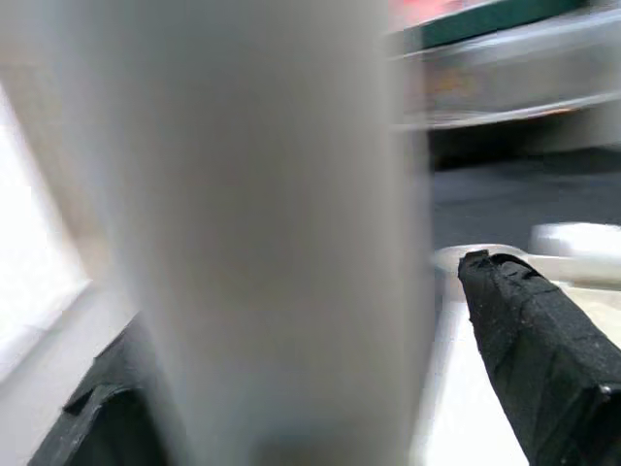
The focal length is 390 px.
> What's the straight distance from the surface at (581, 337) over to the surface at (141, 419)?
7.2cm or so.
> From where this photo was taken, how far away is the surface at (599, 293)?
30.2cm.
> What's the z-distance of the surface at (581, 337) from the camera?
About 6.2cm from the camera.
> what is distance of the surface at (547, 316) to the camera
The surface at (547, 316) sits about 6.8cm away.
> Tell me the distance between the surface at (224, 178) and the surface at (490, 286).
That's roughly 6.1cm.
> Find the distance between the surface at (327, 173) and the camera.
Approximately 6.3cm.
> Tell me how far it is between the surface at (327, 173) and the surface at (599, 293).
Somewhere around 33.0cm.
